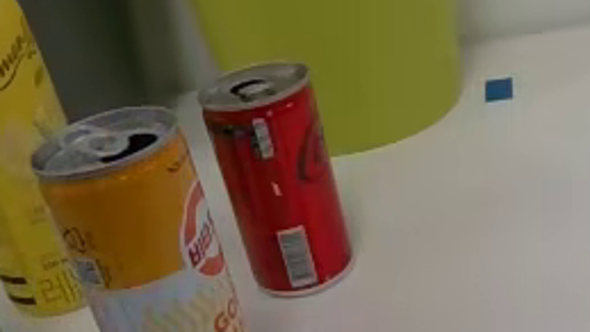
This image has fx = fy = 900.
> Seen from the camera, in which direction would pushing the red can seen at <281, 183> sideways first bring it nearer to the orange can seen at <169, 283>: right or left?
Left.
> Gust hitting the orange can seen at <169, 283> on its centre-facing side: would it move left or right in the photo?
Left.
